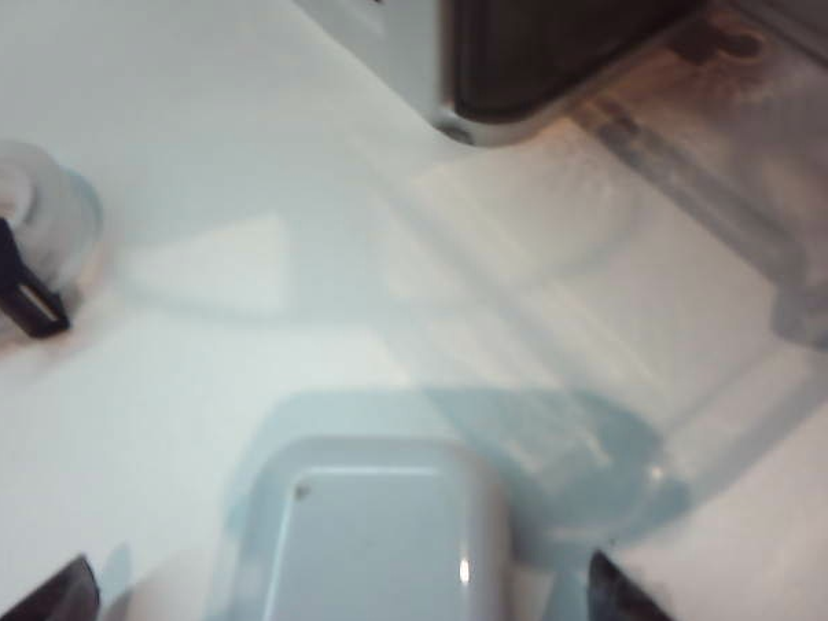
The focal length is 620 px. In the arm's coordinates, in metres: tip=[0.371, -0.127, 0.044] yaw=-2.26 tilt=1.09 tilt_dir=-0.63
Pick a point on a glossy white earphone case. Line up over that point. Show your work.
Glossy white earphone case: at (374, 548)
Where the gripper would land: (339, 581)
Error right in the picture ≈ 0.007 m
Error up in the picture ≈ 0.003 m
Picture right, in the arm's axes = (cos(yaw), sin(yaw)) = (cos(-2.26), sin(-2.26)) = (-0.636, -0.772)
Picture up, in the arm's axes = (-sin(yaw), cos(yaw)) = (0.772, -0.636)
Move = error right × picture right + error up × picture up = 0.007 × (-0.636, -0.772) + 0.003 × (0.772, -0.636) = (-0.002, -0.007) m
Target = tip + move = (0.371, -0.127) + (-0.002, -0.007) = (0.369, -0.134) m
Distance to move = √((-0.002)² + (-0.007)²) = 0.007 m
Lined up before moving (within 0.02 m)? 0.007 < 0.02, so yes
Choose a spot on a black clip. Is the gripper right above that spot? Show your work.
Black clip: at (4, 247)
Where the gripper would land: (339, 581)
Error right in the picture ≈ -0.071 m
Error up in the picture ≈ 0.061 m
Picture right, in the arm's axes = (cos(yaw), sin(yaw)) = (cos(-2.26), sin(-2.26)) = (-0.636, -0.772)
Picture up, in the arm's axes = (-sin(yaw), cos(yaw)) = (0.772, -0.636)
Move = error right × picture right + error up × picture up = -0.071 × (-0.636, -0.772) + 0.061 × (0.772, -0.636) = (0.092, 0.016) m
Target = tip + move = (0.371, -0.127) + (0.092, 0.016) = (0.463, -0.111) m
Distance to move = √(0.092² + 0.016²) = 0.093 m
Lined up (within 0.02 m)? 0.093 ≥ 0.02, so no
